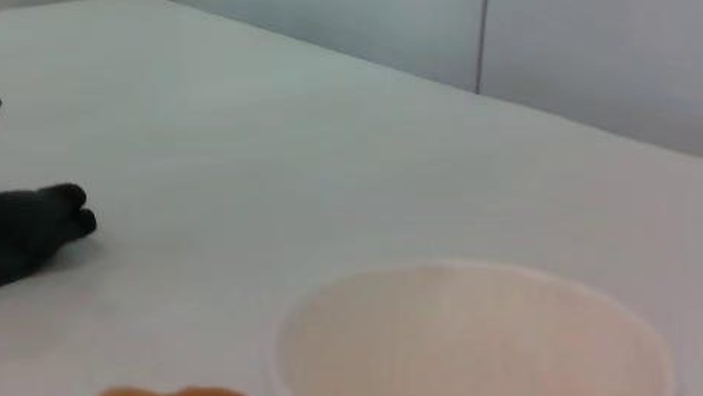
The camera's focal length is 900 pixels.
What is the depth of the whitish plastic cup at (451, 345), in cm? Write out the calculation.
Real size ≈ 13.6 cm
Edges: (275, 345), (666, 345)
Size in the image = 666 - 275 = 391 px
Distance = focal length × real size / size in the image = 900 × 13.6 / 391 = 31.3 cm
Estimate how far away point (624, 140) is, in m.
0.51
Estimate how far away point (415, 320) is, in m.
0.33
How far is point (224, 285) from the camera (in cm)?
36.0
